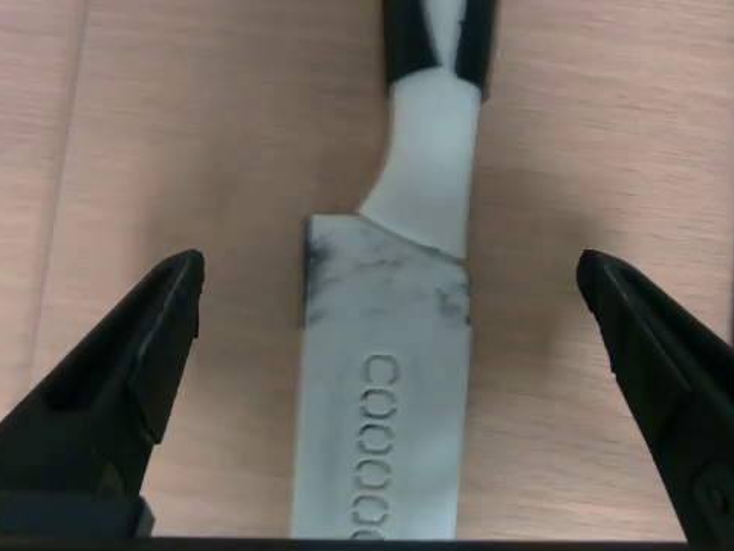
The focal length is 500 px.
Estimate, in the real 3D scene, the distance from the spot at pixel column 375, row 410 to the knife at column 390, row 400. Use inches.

0.2 inches.

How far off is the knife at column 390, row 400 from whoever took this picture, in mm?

136 millimeters.

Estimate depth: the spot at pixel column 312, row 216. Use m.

0.141 meters.

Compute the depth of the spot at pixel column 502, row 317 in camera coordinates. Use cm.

15.2 centimeters.

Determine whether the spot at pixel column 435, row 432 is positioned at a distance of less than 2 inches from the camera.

No.

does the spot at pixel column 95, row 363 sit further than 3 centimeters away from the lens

Yes.

